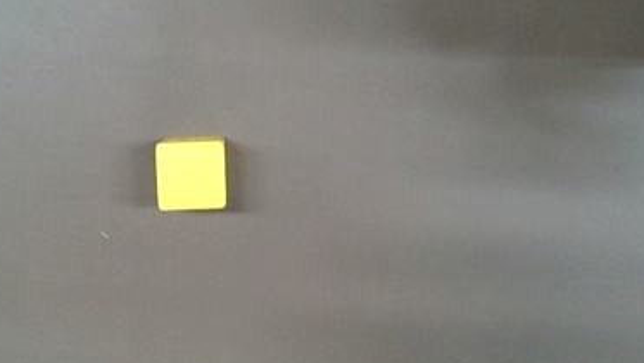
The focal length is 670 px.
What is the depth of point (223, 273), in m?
0.55
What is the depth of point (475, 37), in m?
0.52
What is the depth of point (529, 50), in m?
0.52
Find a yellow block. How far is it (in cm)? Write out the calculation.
Position in the image: (190, 163)
Edges: (189, 138), (192, 210)
Apparent span = √((192 - 189)² + (210 - 138)²) = 72 px
Real span ≈ 5.3 cm
Depth = focal length × real span / apparent span = 670 × 5.3 / 72 = 49.3 cm
